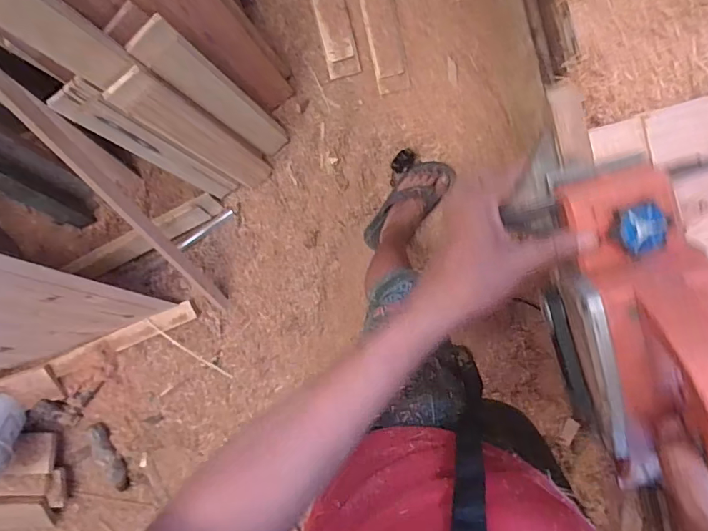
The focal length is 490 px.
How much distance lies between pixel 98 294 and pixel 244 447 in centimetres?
101.2

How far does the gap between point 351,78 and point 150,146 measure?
20.64 inches

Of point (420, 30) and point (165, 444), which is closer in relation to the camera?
point (420, 30)

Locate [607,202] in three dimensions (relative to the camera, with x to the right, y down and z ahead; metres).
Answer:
(0.185, -0.046, 0.357)

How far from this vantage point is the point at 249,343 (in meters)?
1.377

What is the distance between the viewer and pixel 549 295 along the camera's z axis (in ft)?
1.265

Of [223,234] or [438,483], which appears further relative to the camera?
[223,234]

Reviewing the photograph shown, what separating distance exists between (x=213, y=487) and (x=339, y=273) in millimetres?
1036

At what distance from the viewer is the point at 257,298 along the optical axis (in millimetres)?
1360

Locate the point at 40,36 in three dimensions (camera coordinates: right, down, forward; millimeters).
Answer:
(-450, -329, 705)

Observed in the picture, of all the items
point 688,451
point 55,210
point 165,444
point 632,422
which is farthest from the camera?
point 165,444

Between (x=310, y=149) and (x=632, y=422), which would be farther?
(x=310, y=149)

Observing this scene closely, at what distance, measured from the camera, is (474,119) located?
123.9 centimetres

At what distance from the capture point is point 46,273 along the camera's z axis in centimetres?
102.9

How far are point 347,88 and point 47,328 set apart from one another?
0.935 metres

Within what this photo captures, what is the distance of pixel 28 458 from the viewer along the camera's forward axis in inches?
61.10

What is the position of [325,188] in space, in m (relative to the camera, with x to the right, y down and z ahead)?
(-0.074, -0.202, 1.287)

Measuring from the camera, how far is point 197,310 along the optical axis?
137.9 centimetres

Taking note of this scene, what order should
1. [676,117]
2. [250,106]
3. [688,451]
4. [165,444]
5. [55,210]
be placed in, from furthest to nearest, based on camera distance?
[165,444] > [55,210] > [250,106] > [676,117] > [688,451]

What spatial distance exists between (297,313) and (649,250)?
1093 mm

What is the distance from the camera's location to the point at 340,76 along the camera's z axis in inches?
49.01

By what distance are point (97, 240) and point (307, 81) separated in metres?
0.724

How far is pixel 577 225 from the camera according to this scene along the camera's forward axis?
1.185 feet
